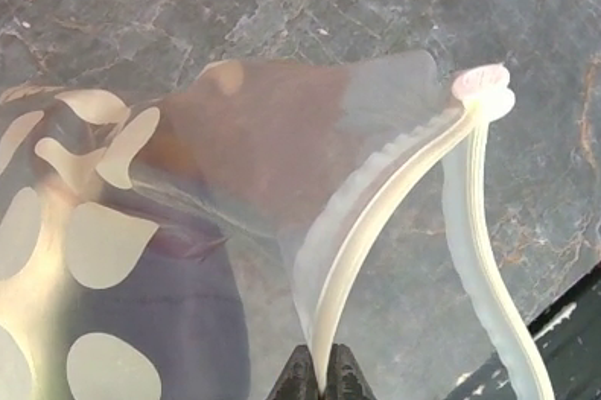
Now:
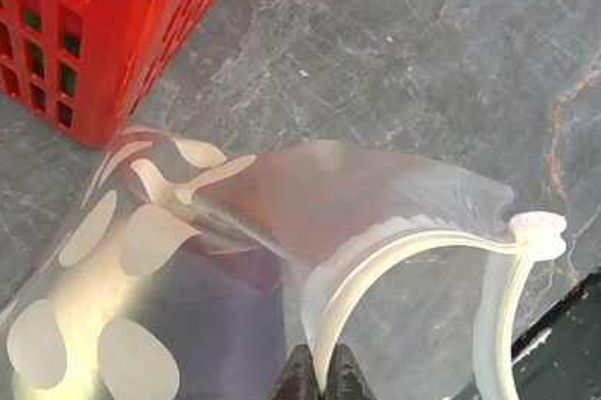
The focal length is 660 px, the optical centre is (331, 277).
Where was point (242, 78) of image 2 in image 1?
[258, 36]
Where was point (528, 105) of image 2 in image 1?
[560, 67]
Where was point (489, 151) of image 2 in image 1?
[516, 116]
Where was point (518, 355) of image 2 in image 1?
[540, 330]
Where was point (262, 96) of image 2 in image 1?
[279, 56]
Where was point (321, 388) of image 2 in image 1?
on the gripper
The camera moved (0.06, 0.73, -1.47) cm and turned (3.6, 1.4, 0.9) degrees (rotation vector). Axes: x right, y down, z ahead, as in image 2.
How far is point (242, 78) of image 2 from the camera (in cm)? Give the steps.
Match in image 1: (258, 36)
Lens distortion: small
Corrected for the turn = (258, 36) rotated by (-3.6, -1.4, -0.9) degrees = (240, 83)
Parallax in y = 83 - 78 = 5 px, too small to triangulate
Depth ≈ 40.4 cm
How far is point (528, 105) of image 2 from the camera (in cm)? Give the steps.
Match in image 1: (560, 67)
Lens distortion: small
Corrected for the turn = (560, 67) rotated by (-3.6, -1.4, -0.9) degrees = (535, 110)
Parallax in x = 535 - 528 = 7 px, too small to triangulate
Depth ≈ 48.7 cm
